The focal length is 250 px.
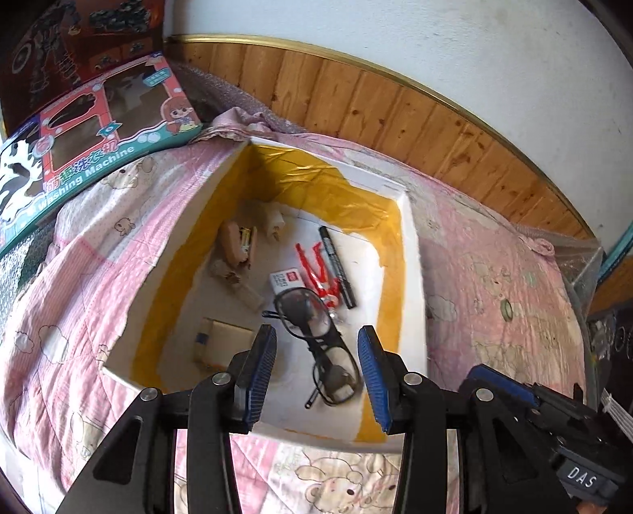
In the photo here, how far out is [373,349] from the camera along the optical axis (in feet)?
0.318

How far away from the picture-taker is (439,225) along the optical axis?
0.504 metres

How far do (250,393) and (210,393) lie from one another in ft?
0.044

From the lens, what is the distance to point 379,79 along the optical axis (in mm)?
441

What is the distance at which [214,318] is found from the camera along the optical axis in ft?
0.872

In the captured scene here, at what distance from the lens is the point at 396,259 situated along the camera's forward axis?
0.286m

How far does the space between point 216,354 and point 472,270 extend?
488 mm

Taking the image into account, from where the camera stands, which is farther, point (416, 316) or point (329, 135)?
point (329, 135)

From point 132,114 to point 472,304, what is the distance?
0.736 m

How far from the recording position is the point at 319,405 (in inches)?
9.34

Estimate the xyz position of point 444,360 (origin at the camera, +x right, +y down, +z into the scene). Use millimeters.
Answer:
(188, 150, 308)

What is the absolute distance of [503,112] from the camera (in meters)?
0.408

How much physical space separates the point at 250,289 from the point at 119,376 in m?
0.195

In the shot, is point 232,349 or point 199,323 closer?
point 232,349

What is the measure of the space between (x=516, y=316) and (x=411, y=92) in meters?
0.555

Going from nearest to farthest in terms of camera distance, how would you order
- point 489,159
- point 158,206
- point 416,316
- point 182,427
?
point 182,427 → point 416,316 → point 158,206 → point 489,159

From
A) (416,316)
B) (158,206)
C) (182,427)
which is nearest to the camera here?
(182,427)

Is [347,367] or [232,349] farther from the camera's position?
[347,367]

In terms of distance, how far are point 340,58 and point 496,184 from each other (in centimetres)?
53.6

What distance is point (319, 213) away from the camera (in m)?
0.380

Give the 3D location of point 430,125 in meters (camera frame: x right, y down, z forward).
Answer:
(0.275, -0.321, 0.498)

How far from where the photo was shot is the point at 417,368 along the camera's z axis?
0.171m

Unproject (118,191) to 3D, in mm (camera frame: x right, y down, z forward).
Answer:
(-311, -107, 290)
